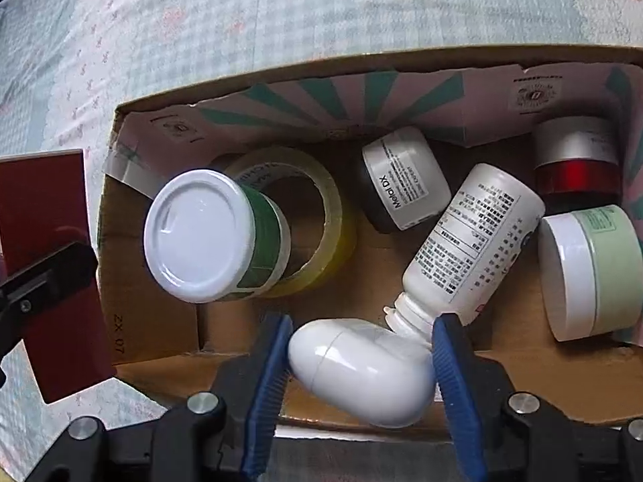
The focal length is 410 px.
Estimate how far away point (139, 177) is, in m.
0.243
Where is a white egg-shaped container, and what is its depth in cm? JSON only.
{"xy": [366, 373], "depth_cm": 9.7}
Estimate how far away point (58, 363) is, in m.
0.143
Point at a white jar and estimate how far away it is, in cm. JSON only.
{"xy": [403, 179], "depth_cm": 21.5}
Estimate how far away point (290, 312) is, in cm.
27.5
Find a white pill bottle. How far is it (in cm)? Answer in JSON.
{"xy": [473, 246], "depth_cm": 20.4}
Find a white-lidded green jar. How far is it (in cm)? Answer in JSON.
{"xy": [205, 232], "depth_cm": 19.5}
